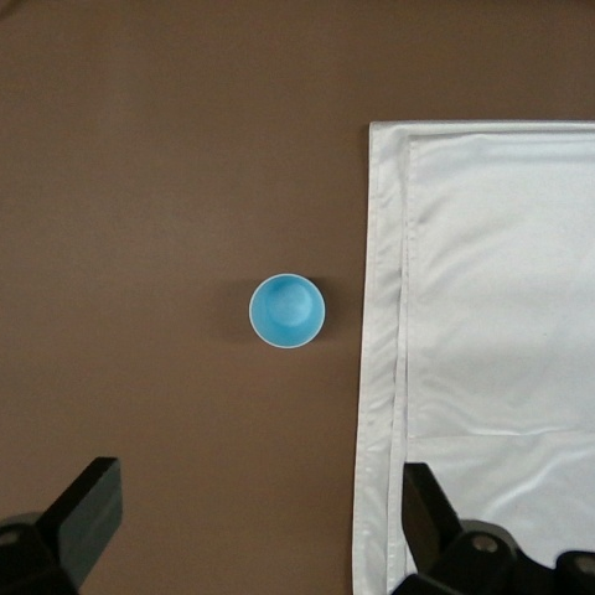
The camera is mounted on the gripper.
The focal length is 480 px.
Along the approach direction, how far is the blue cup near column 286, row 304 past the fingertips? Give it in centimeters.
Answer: 41.2 centimeters
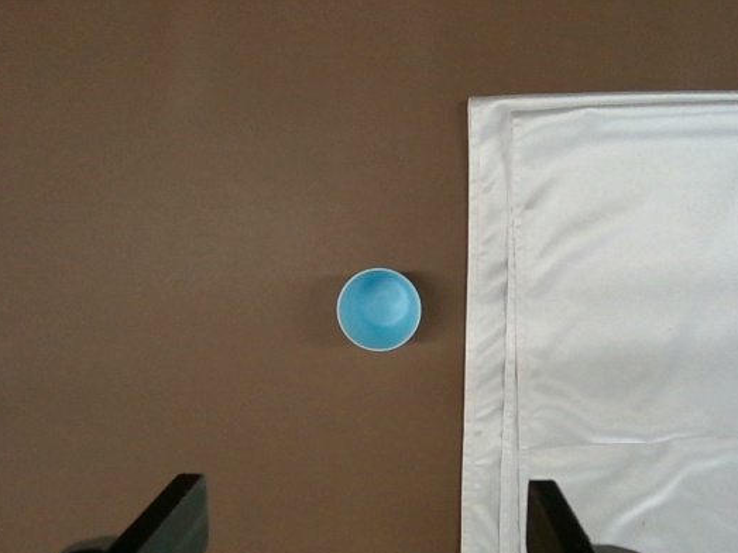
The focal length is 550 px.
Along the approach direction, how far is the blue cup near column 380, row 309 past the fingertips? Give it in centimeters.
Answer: 42.2 centimeters
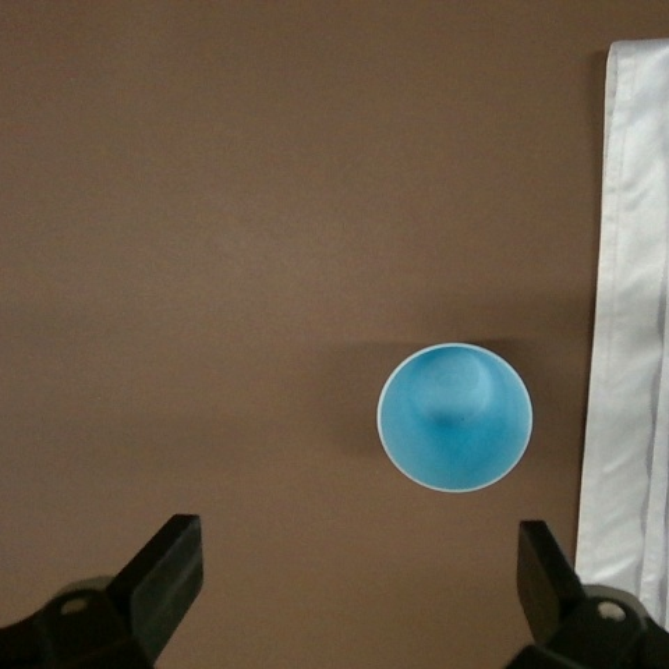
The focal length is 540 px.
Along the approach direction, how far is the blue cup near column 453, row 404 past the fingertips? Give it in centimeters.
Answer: 19.0 centimeters
